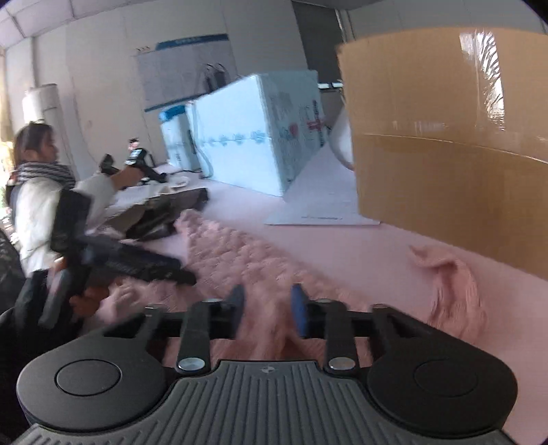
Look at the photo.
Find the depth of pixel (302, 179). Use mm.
Depth: 558 millimetres.
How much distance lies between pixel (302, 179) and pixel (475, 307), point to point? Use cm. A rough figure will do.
They're about 44 centimetres apart.
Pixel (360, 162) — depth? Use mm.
Depth: 355 millimetres.
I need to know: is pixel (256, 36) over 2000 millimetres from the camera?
yes
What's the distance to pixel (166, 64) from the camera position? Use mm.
It's roughly 2238 millimetres from the lens.
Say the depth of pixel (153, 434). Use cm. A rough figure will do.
It's about 3 centimetres away.
